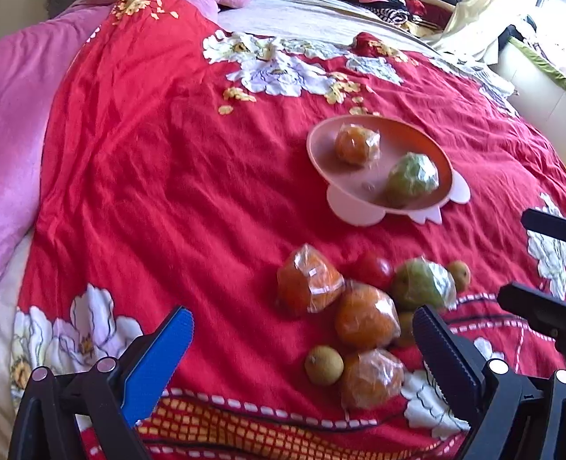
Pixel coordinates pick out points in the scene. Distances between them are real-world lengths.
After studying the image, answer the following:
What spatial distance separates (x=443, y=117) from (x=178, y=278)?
1.319 ft

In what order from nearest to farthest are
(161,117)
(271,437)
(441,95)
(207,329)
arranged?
1. (271,437)
2. (207,329)
3. (161,117)
4. (441,95)

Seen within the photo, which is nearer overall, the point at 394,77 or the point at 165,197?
the point at 165,197

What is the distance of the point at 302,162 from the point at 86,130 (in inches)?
9.08

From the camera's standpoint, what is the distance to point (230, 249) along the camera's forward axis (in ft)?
0.627

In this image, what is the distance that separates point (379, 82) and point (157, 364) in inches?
17.28

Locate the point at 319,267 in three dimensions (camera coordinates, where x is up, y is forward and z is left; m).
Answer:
(-0.022, 0.161, -0.022)

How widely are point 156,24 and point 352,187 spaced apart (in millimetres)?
352

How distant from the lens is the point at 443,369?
0.073 meters

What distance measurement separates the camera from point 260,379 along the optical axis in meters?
0.139

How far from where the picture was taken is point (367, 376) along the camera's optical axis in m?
0.131

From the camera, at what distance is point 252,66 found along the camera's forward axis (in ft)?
1.236

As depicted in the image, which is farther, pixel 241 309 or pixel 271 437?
pixel 241 309

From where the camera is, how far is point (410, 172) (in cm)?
20.7

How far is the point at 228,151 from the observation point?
0.239 metres

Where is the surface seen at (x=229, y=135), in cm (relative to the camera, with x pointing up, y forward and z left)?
(9.2, 25.2, 5.3)

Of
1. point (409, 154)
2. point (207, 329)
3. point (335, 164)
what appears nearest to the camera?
point (207, 329)

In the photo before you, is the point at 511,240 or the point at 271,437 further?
the point at 511,240

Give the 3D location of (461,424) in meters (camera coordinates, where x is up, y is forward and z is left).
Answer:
(-0.142, 0.128, -0.127)

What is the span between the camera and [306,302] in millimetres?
155

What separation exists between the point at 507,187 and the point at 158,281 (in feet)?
1.209

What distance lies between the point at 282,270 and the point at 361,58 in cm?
43.5

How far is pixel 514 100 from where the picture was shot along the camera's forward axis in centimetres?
113.8
